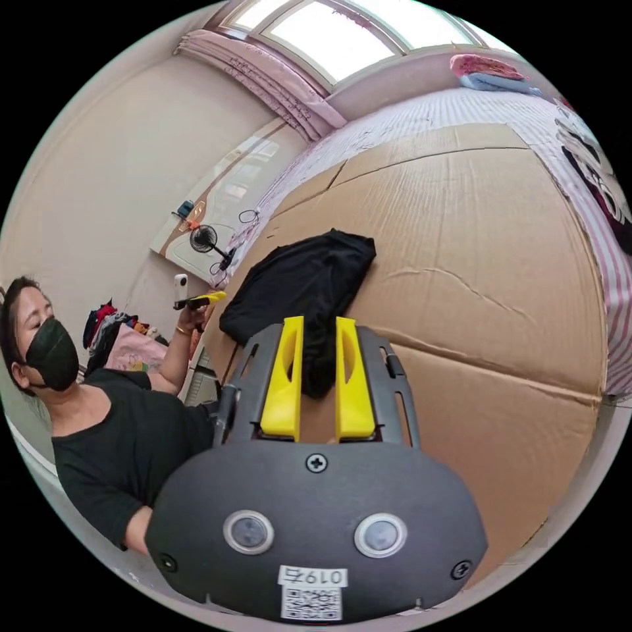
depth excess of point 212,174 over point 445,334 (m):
1.118
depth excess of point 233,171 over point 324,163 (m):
0.379
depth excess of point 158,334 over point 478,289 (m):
1.075
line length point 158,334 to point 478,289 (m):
1.931
